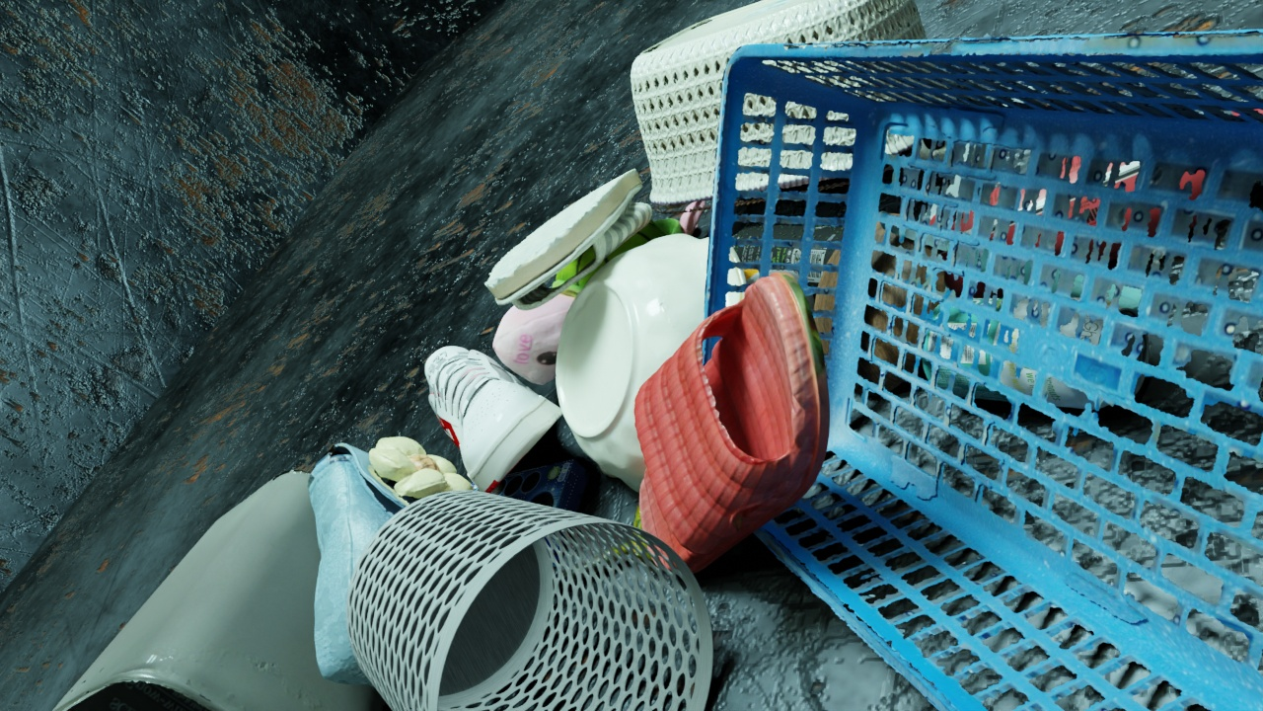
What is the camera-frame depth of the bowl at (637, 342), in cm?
63.7
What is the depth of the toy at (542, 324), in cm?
82.4
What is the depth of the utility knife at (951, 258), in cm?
49.4
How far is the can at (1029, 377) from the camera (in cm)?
46.9
